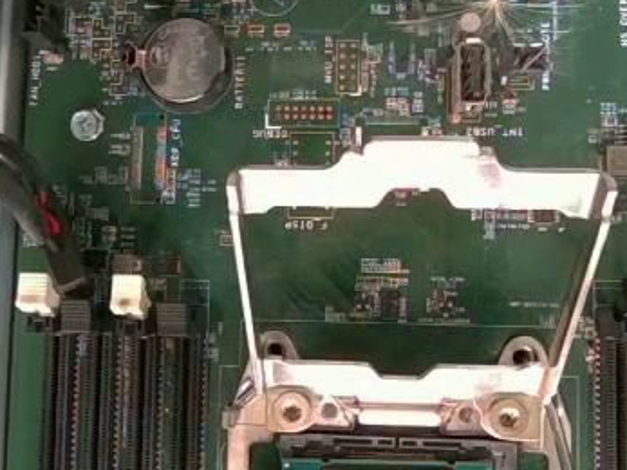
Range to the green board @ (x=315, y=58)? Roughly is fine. Approx. 0.17 meters.
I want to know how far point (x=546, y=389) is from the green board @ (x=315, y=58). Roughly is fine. Approx. 0.09 meters.
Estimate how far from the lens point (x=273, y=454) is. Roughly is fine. Approx. 0.16 meters.
